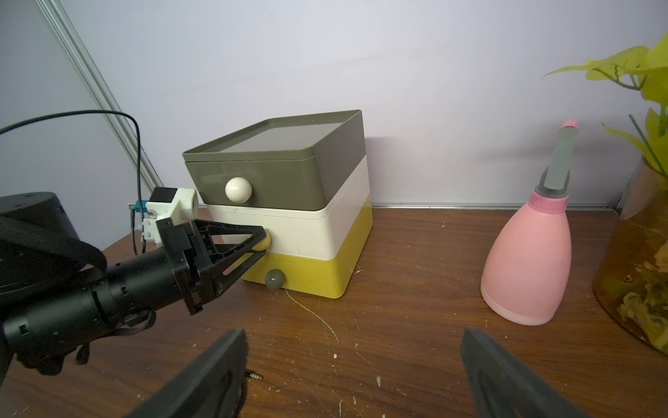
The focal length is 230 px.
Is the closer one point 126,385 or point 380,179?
point 126,385

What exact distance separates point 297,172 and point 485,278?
0.279 metres

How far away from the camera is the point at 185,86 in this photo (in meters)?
0.553

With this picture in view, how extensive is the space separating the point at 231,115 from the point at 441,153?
489 millimetres

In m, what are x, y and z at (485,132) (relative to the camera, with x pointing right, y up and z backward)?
(0.264, 0.136, -0.442)

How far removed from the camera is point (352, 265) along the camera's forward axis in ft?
1.261

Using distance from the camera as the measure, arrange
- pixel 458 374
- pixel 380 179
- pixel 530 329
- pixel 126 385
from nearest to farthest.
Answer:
pixel 458 374 < pixel 530 329 < pixel 126 385 < pixel 380 179

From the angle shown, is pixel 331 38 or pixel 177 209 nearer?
pixel 177 209

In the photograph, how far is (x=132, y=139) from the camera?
65.9 centimetres

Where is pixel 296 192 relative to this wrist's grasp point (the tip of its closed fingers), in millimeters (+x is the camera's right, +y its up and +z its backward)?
(-57, 70, -178)

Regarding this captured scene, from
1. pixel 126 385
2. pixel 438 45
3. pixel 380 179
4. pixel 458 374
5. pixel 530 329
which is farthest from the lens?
pixel 380 179

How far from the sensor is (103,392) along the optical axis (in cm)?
30.1

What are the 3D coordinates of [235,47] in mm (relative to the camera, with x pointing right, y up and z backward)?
(-226, 313, -481)

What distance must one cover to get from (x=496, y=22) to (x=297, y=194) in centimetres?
40.4

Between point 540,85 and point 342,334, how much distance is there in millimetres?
485

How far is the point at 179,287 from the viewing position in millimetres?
237

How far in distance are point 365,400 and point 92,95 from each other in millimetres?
887

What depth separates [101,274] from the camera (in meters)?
0.218

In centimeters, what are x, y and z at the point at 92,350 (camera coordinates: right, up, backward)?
(-39.1, -20.1, -36.0)

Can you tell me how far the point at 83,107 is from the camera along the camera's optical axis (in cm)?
58.5

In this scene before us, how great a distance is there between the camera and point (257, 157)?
0.873ft

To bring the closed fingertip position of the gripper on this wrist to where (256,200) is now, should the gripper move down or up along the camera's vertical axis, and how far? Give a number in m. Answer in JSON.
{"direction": "up", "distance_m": 0.062}

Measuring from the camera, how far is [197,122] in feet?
1.946

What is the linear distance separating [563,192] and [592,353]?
17.0cm

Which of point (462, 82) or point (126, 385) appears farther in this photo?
point (462, 82)

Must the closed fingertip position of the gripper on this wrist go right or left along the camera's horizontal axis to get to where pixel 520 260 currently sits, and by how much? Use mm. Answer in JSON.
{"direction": "right", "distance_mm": 192}

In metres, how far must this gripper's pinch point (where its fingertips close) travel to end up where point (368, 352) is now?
0.222
